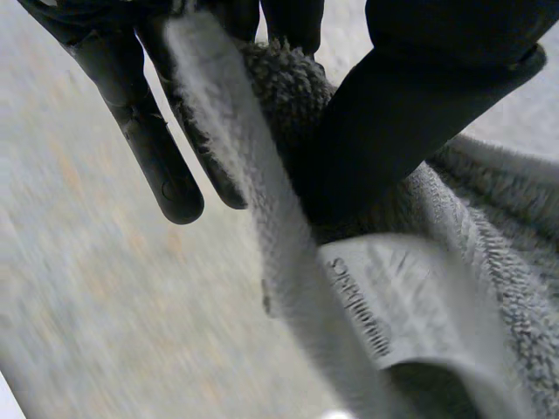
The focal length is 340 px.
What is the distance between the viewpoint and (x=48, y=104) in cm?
57.4

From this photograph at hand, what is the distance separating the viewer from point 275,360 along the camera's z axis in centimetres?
60.9

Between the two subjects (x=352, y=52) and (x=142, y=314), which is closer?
(x=142, y=314)

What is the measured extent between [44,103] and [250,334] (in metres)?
0.530

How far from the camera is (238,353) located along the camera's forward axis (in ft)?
1.966

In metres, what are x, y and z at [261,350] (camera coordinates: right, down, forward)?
(-0.033, 0.245, 0.606)

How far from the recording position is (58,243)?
563 mm

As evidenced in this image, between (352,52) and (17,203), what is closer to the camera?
(17,203)

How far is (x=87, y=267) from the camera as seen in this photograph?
56.8 cm

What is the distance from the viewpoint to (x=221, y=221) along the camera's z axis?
2.000ft

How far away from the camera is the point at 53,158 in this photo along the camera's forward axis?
0.570 metres

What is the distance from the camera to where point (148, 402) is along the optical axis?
0.571 metres

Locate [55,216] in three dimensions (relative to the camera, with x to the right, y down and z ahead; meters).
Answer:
(-0.373, 0.006, 0.565)

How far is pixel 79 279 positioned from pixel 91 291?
0.026 meters

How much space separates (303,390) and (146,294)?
32.7 centimetres

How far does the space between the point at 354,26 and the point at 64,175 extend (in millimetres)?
606

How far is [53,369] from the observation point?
550 mm

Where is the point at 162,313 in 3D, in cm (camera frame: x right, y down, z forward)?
(-20.0, 17.3, 58.3)

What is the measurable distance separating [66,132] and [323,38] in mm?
499
